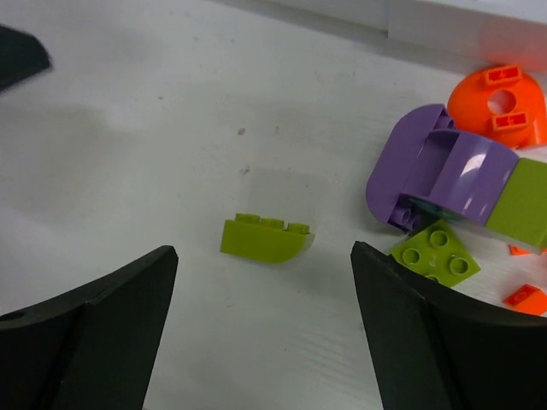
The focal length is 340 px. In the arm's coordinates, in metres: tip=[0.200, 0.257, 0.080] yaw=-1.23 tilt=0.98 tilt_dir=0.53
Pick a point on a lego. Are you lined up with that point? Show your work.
Lego: pixel (253, 238)
Where the gripper would land if lowered vertically: (283, 248)
Error right in the image ≈ -0.017 m
Error up in the image ≈ 0.005 m
Image right, in the arm's axes = (cos(yaw), sin(yaw)) = (cos(-1.23), sin(-1.23)) = (0.334, -0.942)
Image up, in the arm's axes = (-sin(yaw), cos(yaw)) = (0.942, 0.334)
Move = error right × image right + error up × image up = -0.017 × (0.334, -0.942) + 0.005 × (0.942, 0.334) = (-0.001, 0.018) m
New position = tip + move = (0.200, 0.257) + (-0.001, 0.018) = (0.199, 0.275) m
Distance to move = √((-0.001)² + 0.018²) = 0.018 m
Lined up (within 0.02 m)? 0.018 < 0.02, so yes
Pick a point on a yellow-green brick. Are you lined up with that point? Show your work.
Yellow-green brick: pixel (519, 213)
Where the gripper would land if lowered vertically: (283, 248)
Error right in the image ≈ 0.102 m
Error up in the image ≈ 0.014 m
Image right, in the arm's axes = (cos(yaw), sin(yaw)) = (cos(-1.23), sin(-1.23)) = (0.334, -0.942)
Image up, in the arm's axes = (-sin(yaw), cos(yaw)) = (0.942, 0.334)
Move = error right × image right + error up × image up = 0.102 × (0.334, -0.942) + 0.014 × (0.942, 0.334) = (0.047, -0.091) m
New position = tip + move = (0.200, 0.257) + (0.047, -0.091) = (0.247, 0.166) m
Distance to move = √(0.047² + (-0.091)²) = 0.102 m
Lined up (within 0.02 m)? 0.102 ≥ 0.02, so no
